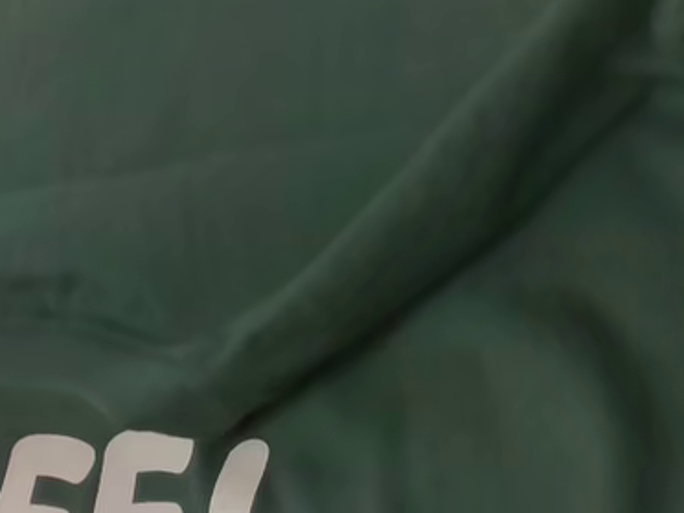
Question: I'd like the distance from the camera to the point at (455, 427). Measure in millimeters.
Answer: 262 millimeters

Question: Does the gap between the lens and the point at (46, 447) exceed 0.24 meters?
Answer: yes

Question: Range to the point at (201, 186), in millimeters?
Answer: 346 millimeters

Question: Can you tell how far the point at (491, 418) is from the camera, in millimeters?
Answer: 258 millimeters

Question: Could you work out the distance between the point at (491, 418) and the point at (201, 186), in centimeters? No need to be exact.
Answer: 13 centimeters

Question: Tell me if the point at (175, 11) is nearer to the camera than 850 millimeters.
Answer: yes

